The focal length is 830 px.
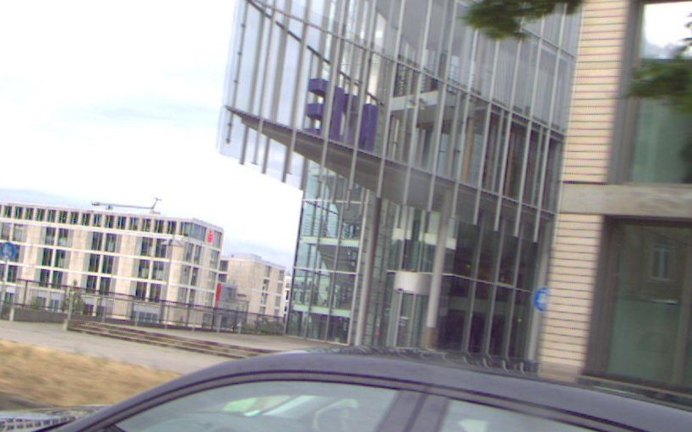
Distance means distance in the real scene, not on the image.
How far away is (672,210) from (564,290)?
6.46 feet

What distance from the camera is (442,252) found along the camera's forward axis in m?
35.5

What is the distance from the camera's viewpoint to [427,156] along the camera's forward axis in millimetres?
39427

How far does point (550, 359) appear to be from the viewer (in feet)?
45.6

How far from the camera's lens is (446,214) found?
3572 centimetres

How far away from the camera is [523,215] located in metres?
40.2

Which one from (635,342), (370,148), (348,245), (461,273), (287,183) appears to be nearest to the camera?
(635,342)

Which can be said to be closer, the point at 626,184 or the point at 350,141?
the point at 626,184

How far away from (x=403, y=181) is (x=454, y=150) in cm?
297

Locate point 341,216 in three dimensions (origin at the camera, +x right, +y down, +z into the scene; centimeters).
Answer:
(-30, 6, 4499)

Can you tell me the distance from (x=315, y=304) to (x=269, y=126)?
1808cm

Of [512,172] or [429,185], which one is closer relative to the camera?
[429,185]

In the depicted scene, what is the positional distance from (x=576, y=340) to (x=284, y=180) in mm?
18942

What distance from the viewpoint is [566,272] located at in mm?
14082

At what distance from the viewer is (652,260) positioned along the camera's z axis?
49.7ft

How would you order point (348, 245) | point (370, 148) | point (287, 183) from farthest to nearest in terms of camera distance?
point (348, 245) → point (370, 148) → point (287, 183)

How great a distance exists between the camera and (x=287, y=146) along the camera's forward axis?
31021mm

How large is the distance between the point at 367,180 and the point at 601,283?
70.1 feet

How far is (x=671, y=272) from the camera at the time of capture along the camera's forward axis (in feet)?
50.9

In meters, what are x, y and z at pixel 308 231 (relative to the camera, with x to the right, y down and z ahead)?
(-2.10, 0.81, 45.84)

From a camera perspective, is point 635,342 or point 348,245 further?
point 348,245

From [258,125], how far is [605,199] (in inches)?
654

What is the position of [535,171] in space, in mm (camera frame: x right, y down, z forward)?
(8596, -1882, 39821)
